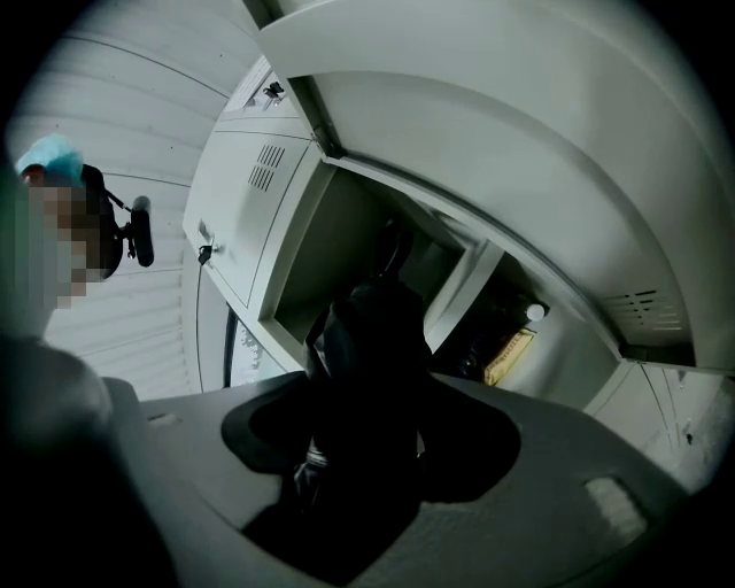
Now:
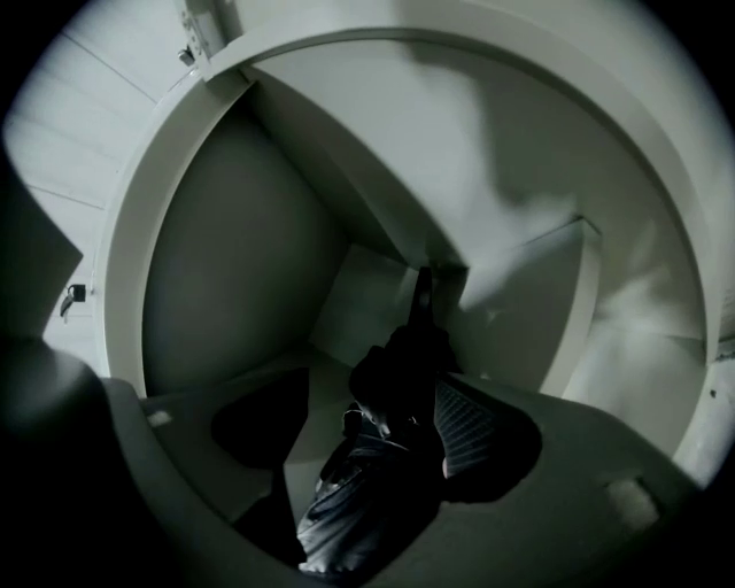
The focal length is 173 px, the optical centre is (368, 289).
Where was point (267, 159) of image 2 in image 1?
[345, 182]
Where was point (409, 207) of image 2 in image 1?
[421, 214]
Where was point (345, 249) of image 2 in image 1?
[384, 224]
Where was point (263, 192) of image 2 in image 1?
[342, 199]
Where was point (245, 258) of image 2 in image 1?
[329, 234]
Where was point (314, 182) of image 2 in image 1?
[368, 190]
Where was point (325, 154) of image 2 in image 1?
[377, 186]
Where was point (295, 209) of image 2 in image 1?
[356, 205]
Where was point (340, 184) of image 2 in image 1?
[384, 196]
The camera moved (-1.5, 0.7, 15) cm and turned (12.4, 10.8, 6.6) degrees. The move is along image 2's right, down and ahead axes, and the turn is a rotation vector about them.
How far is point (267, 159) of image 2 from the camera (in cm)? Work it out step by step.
Same point in image 1: (345, 182)
Lens distortion: too large to triangulate
Depth ≈ 11.6 cm
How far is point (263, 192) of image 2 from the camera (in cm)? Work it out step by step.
Same point in image 1: (342, 199)
Lens distortion: too large to triangulate
Depth ≈ 13.1 cm
